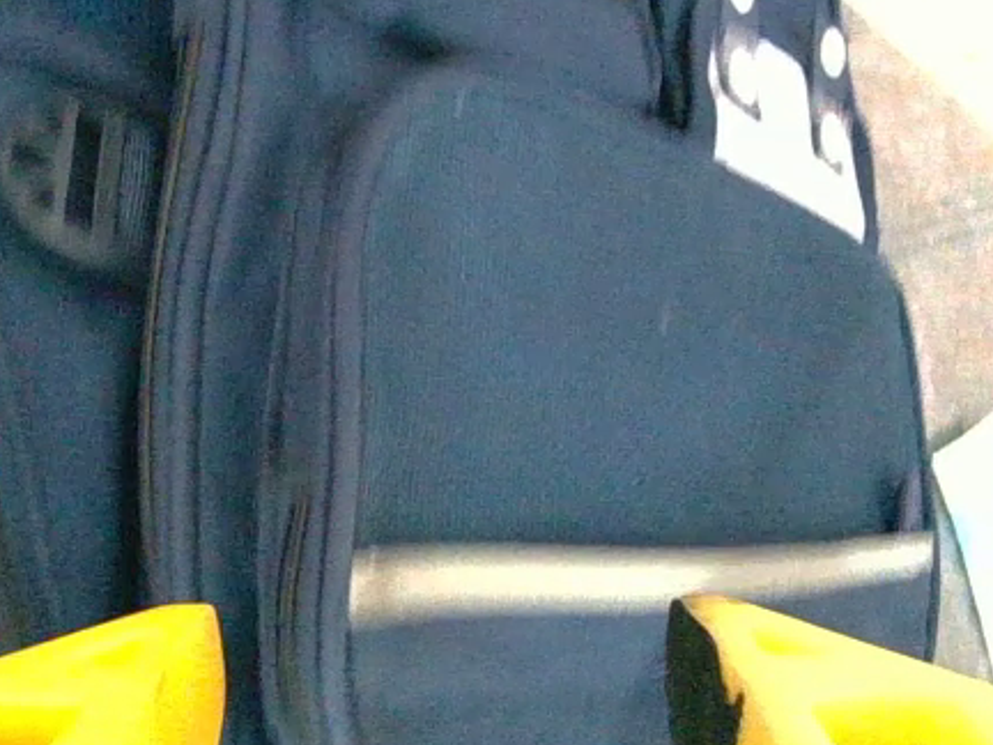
fingertips → the backpack @ (421, 309): 0.086 metres.
gripper advance to level with the white strip @ (451, 580): 0.058 metres.
